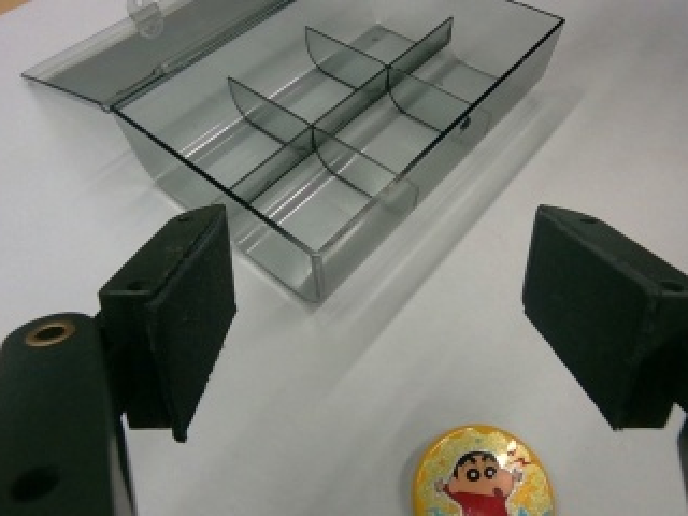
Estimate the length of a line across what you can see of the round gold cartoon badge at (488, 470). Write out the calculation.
True size ≈ 4.0 cm
Opposite edges: (418, 470), (542, 470)
Apparent size = 542 - 418 = 124 px
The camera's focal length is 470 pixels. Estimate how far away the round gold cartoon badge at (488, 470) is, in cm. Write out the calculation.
Distance = focal length * true size / apparent size = 470 * 4.0 / 124 = 15.2 cm
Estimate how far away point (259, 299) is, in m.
0.198
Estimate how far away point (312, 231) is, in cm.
21.3
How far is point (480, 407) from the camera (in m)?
0.171
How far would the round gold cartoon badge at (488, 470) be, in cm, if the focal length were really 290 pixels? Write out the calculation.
Distance = focal length * true size / apparent size = 290 * 4.0 / 124 = 9.4 cm
